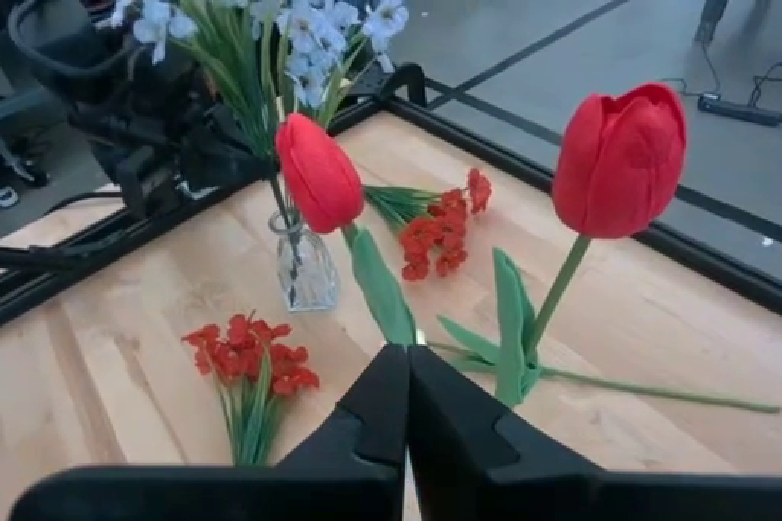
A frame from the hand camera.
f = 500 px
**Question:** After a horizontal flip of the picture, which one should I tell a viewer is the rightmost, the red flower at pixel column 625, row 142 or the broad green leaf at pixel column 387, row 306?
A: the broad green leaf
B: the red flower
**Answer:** A

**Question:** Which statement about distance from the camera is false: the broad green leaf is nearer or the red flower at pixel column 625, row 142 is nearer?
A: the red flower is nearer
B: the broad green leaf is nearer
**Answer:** B

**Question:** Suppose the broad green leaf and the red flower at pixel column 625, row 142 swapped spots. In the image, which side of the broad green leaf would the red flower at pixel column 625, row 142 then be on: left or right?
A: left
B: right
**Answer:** A

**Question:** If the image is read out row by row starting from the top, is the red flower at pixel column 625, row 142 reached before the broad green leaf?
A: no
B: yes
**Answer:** B

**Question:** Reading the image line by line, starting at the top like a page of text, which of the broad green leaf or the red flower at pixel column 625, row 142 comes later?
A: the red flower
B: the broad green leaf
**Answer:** B

